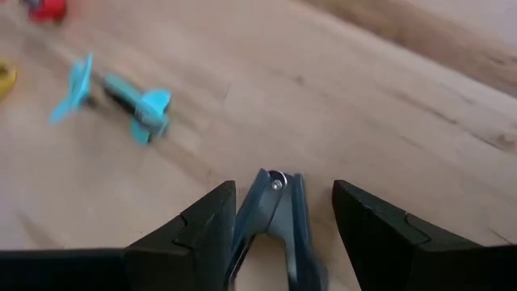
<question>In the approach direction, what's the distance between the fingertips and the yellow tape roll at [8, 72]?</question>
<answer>87 mm.</answer>
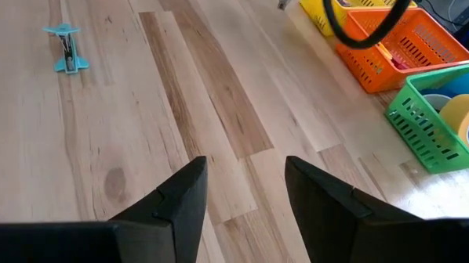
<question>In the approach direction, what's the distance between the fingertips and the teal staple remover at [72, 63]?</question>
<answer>169 mm.</answer>
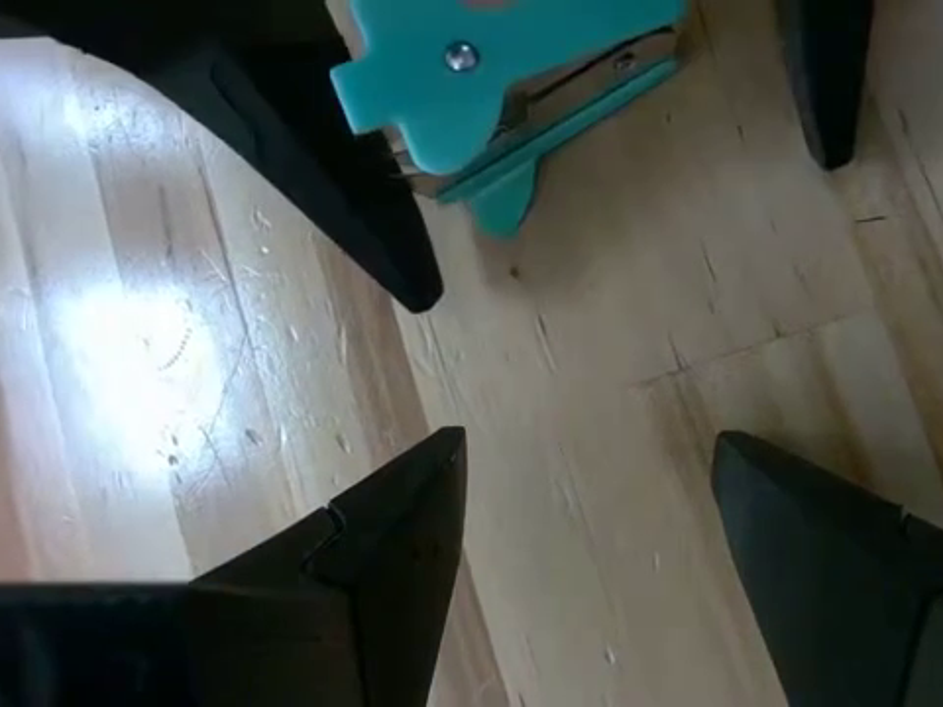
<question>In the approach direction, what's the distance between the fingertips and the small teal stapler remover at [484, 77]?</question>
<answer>6 mm.</answer>
